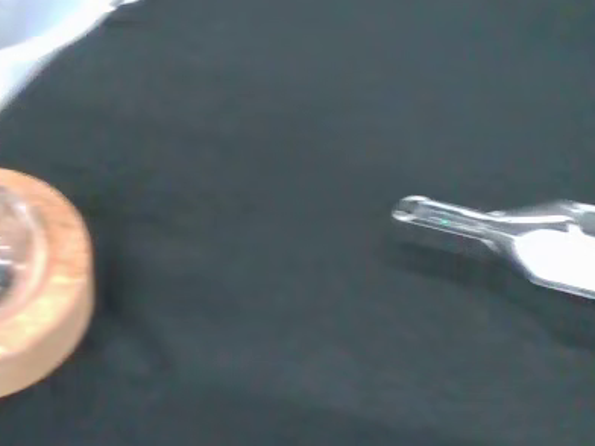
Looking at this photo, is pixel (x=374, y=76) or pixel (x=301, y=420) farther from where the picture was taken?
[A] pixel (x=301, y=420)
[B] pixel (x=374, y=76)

B

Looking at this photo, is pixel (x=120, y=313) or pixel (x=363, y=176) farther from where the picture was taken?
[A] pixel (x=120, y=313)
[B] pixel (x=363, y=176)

B

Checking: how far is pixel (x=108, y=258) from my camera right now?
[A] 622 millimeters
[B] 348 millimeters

B

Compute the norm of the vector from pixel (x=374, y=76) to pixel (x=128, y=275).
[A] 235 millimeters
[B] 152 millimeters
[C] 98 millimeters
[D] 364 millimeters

B

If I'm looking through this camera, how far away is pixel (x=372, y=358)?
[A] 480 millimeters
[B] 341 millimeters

B

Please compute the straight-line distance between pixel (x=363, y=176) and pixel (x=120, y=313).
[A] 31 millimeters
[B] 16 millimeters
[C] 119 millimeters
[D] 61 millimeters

C

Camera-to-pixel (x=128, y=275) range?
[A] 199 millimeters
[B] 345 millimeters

B

